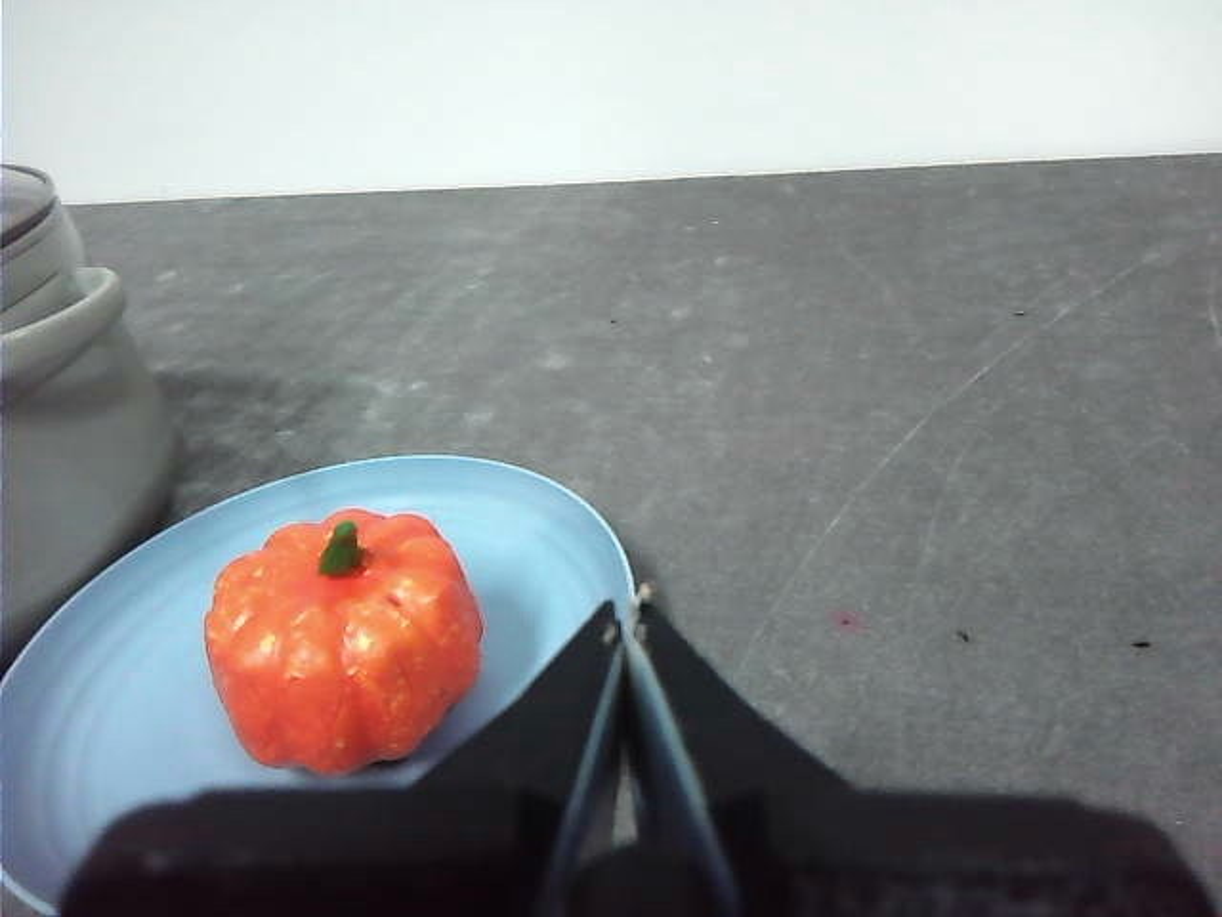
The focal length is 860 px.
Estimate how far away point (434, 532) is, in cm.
26.8
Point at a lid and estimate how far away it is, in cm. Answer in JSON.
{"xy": [27, 191], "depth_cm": 33.5}
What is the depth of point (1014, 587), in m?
0.296
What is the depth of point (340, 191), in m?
0.803
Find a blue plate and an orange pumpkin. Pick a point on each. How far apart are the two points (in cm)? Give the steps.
Blue plate: at (111, 715), depth ≈ 28.3 cm
Orange pumpkin: at (346, 629), depth ≈ 23.2 cm
Difference across the image ≈ 10.1 cm
Depth difference = 28.3 − 23.2 = 5.1 cm
Total distance = √(difference across the image² + depth difference²) = √(10.1² + 5.1²) = 11.3 cm
